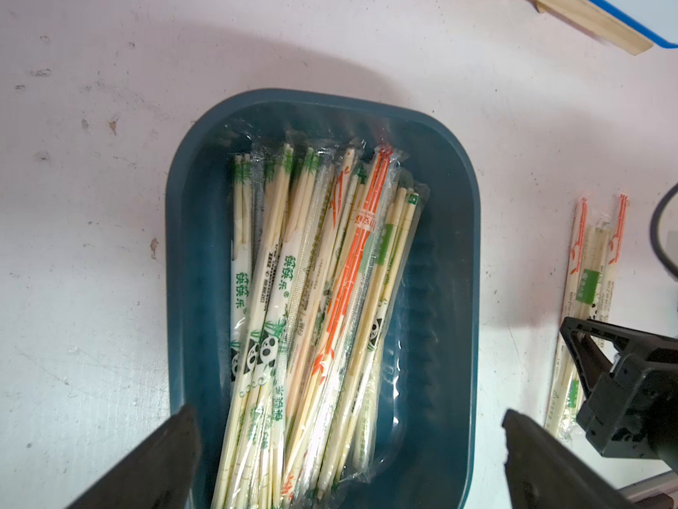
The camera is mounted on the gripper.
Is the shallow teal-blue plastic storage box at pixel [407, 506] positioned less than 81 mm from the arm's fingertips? No
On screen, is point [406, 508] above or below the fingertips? Below
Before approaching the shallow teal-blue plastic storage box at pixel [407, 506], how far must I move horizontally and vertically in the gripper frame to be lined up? Right: 41 mm, then down: 153 mm
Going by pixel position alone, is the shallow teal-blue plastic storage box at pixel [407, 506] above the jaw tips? No
